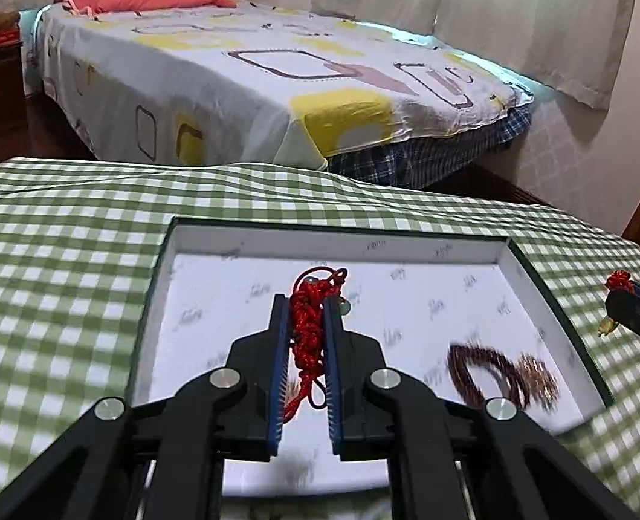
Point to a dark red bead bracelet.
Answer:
(480, 363)

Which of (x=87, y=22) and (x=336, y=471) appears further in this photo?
(x=87, y=22)

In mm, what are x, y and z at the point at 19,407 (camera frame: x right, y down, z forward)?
(-186, 101, 164)

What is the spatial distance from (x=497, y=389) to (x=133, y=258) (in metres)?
0.311

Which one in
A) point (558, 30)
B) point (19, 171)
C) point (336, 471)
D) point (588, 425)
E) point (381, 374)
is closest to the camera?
point (381, 374)

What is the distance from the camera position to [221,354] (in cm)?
23.8

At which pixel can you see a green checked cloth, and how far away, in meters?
(5,285), 0.226 meters

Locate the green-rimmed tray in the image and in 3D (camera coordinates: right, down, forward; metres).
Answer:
(506, 248), at (0.196, -0.007, 0.356)

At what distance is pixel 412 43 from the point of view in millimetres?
1460

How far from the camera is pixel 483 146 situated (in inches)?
45.29

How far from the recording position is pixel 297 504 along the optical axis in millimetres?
173

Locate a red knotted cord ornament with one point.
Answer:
(310, 302)

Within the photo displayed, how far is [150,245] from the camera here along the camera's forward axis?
30.3 centimetres

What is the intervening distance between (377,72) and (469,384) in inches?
28.78

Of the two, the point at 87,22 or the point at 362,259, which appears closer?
the point at 362,259

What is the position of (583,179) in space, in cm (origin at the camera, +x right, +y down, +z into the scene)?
(121.2, -32.6, 136.2)

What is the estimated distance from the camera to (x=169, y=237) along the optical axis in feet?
0.894

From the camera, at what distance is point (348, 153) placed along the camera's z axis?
0.567m

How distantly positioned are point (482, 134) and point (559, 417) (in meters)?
1.044

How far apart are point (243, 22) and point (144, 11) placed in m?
0.653

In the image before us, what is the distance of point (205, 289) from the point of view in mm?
278
